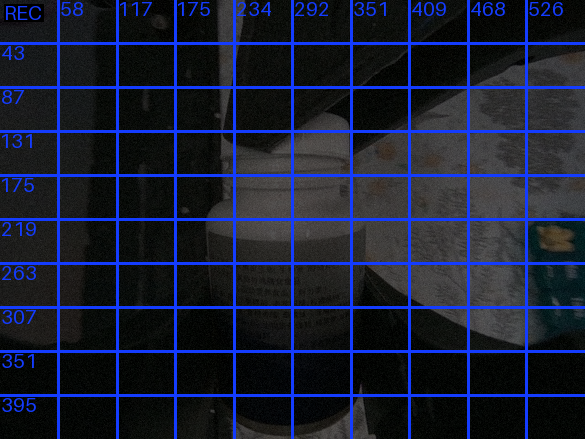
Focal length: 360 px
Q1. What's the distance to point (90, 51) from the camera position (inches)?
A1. 15.3

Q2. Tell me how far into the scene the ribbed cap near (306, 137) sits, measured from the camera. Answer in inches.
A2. 3.7

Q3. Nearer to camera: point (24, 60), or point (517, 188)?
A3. point (517, 188)

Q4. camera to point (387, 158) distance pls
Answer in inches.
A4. 13.1

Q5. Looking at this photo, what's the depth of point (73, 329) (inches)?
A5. 12.3

